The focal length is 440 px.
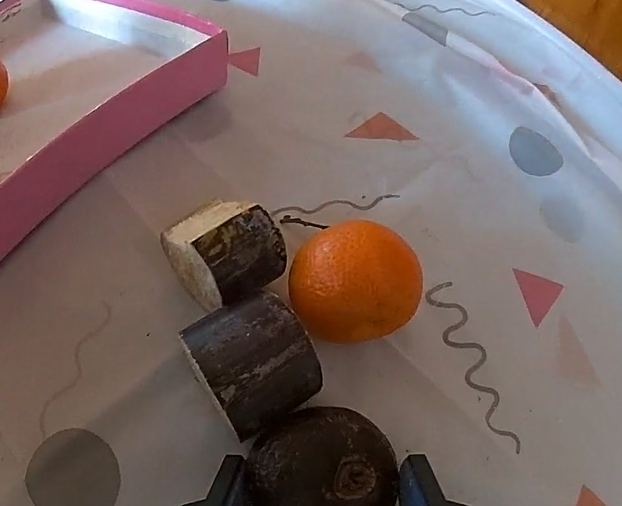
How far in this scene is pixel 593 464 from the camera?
0.13 meters

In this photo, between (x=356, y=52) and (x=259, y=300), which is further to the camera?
(x=356, y=52)

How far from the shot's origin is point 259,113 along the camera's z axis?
20.0cm

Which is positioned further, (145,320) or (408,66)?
(408,66)

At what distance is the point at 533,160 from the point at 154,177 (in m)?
0.18

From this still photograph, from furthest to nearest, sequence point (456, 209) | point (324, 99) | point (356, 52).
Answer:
point (356, 52) > point (324, 99) > point (456, 209)

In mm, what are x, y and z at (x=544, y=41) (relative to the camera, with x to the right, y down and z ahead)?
(165, -166, 266)

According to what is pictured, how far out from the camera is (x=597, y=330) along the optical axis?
0.546 feet

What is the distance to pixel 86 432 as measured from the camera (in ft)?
0.37

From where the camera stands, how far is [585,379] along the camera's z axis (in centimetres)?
15.2

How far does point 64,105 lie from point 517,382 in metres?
0.24

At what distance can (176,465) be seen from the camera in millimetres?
114

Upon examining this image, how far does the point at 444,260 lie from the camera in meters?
0.17

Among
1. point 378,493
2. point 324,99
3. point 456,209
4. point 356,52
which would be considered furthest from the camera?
point 356,52

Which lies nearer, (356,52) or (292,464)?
(292,464)

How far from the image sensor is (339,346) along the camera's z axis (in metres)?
0.14

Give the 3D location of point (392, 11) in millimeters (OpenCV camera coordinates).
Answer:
(46, -148, 234)

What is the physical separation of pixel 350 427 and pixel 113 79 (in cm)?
19.8

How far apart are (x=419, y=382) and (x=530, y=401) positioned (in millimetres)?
47

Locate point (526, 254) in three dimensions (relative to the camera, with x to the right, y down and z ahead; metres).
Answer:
(0.096, -0.003, 0.181)

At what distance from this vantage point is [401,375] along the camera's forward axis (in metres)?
0.14

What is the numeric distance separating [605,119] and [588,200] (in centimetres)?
10.2

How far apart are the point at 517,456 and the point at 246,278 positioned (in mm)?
110
